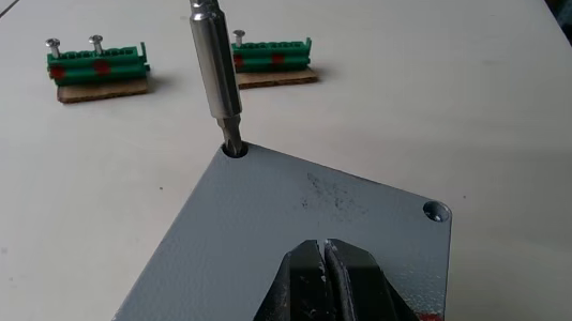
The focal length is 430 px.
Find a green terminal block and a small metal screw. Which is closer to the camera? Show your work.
Green terminal block: pixel (274, 56), depth ≈ 23.5 cm
Small metal screw: pixel (53, 42), depth ≈ 19.8 cm
Depths: 19.8 < 23.5
Closer to the camera: small metal screw
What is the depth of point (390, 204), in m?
0.121
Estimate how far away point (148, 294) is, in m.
0.097
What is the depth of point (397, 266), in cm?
10.7
